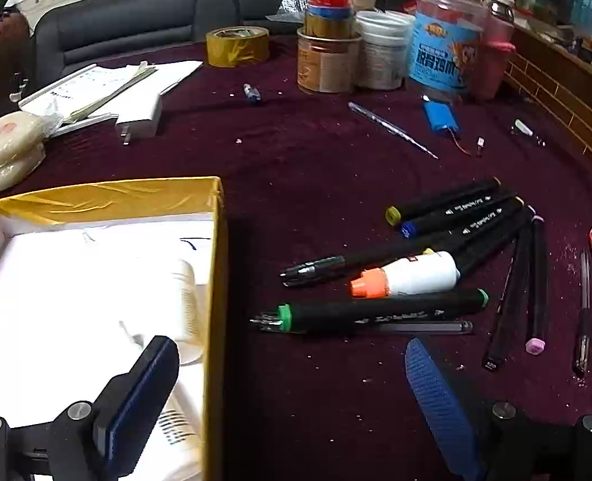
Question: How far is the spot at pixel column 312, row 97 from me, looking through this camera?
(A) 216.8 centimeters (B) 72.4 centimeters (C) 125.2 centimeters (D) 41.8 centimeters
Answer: D

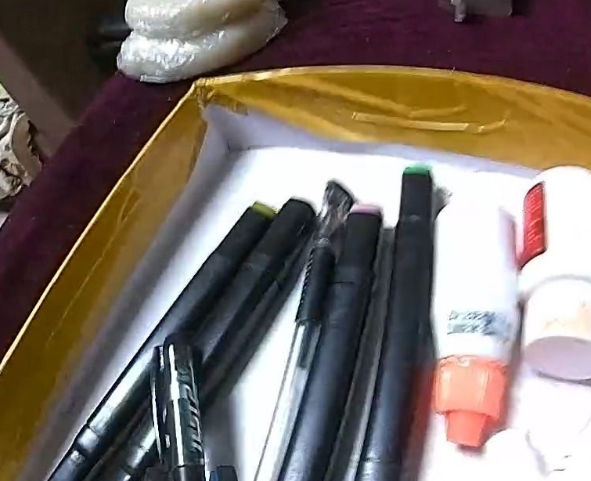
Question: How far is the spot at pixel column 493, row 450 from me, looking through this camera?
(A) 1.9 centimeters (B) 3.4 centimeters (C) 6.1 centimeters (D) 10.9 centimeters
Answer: D

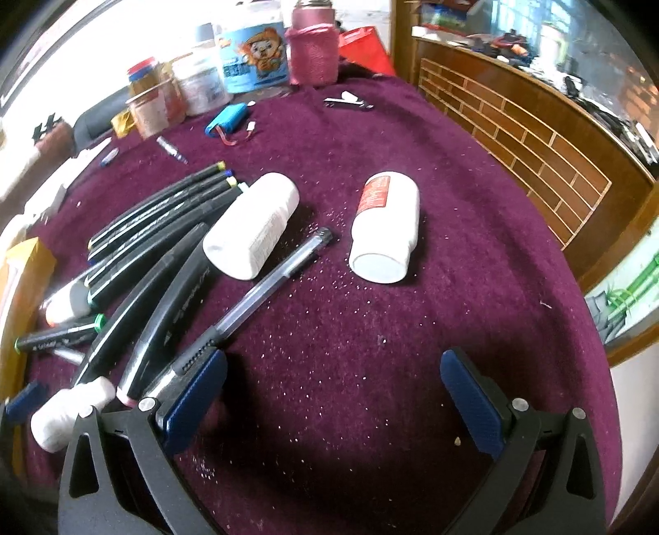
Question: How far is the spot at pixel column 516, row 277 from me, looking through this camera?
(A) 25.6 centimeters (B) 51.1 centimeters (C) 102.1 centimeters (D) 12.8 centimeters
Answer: D

